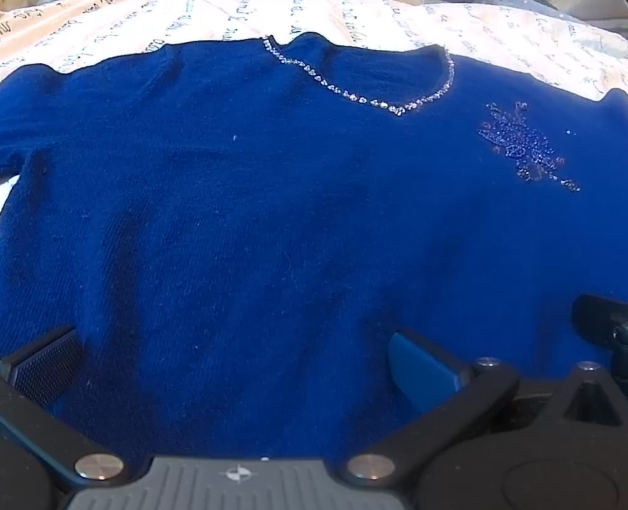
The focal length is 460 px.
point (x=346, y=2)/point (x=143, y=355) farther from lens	point (x=346, y=2)
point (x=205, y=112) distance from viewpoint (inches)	10
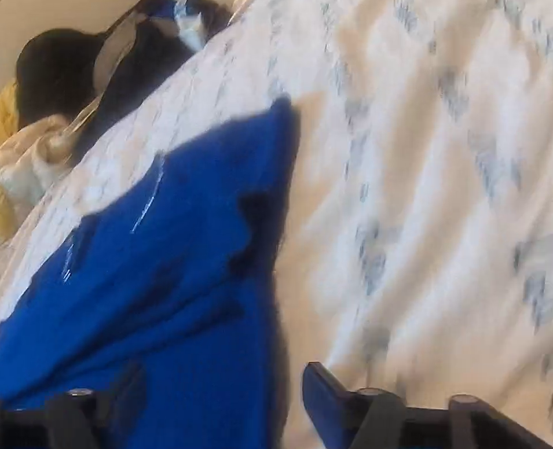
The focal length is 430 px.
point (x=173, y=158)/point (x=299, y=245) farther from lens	point (x=173, y=158)
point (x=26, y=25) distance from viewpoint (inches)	68
